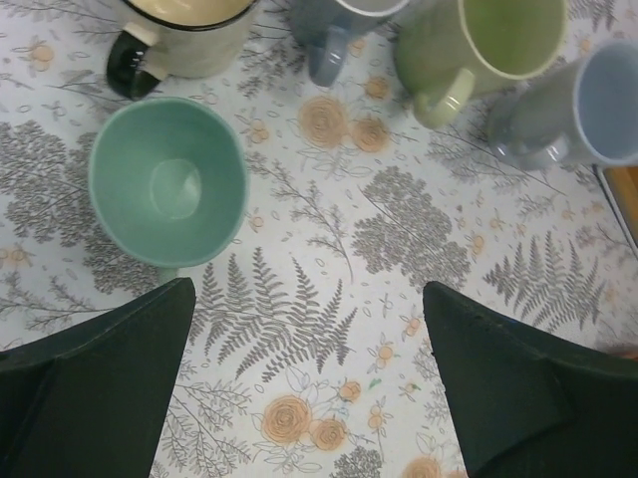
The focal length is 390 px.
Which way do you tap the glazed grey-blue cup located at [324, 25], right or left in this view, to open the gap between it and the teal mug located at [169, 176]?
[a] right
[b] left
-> a
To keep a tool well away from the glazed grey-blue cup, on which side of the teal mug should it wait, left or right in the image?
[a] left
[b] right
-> a
